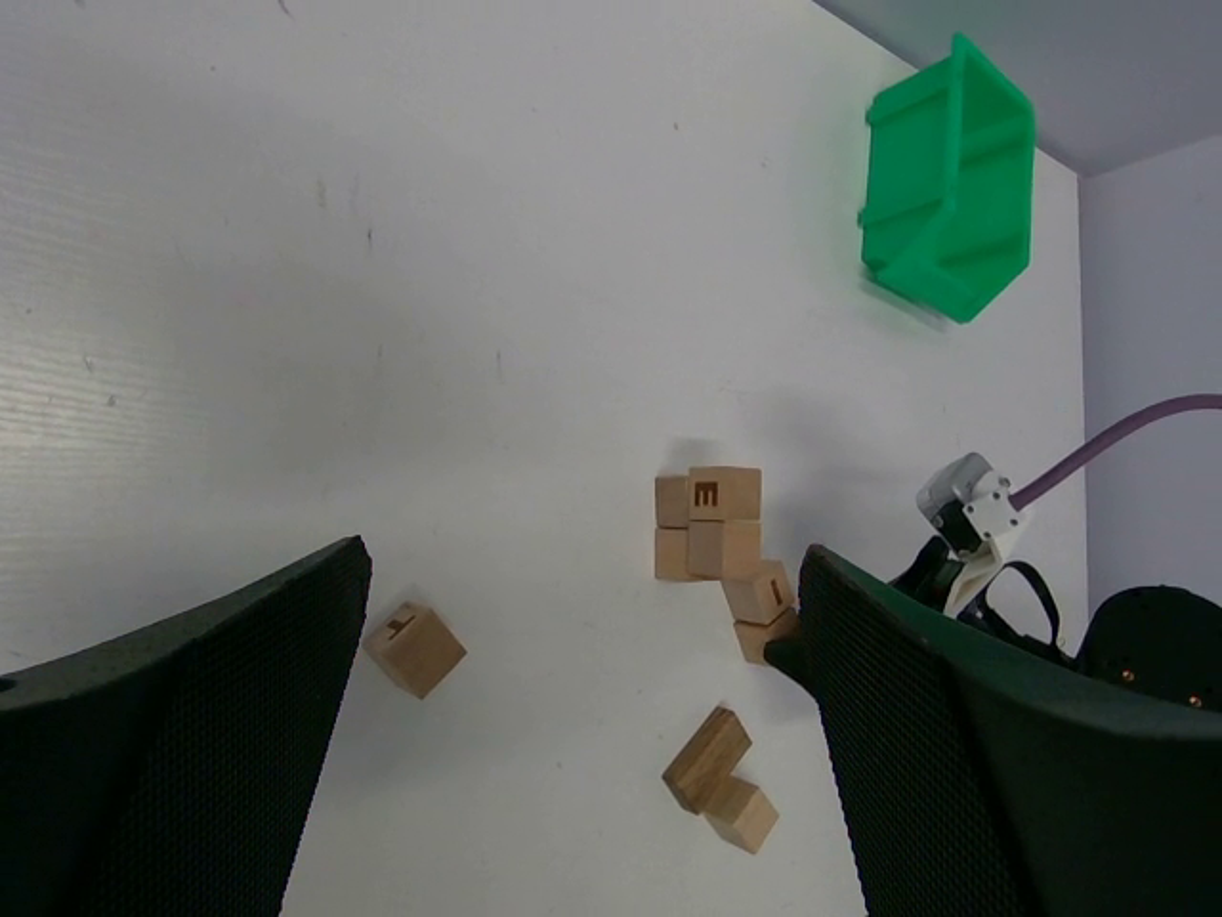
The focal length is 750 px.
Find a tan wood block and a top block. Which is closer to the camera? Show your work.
Tan wood block: pixel (739, 812), depth ≈ 44.9 cm
Top block: pixel (722, 495), depth ≈ 40.8 cm
Comparison: 40.8 < 44.9
Closer to the camera: top block
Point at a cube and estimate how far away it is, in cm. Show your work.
Location: (722, 549)
Edge pixels: (688, 550), (760, 550)
Span in pixels = 760 - 688 = 72 px
True span ≈ 4.0 cm
Depth = focal length * true span / span in pixels = 750 * 4.0 / 72 = 41.7 cm
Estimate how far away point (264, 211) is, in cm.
33.0
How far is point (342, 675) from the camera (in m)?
0.137
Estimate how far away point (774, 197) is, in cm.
53.1
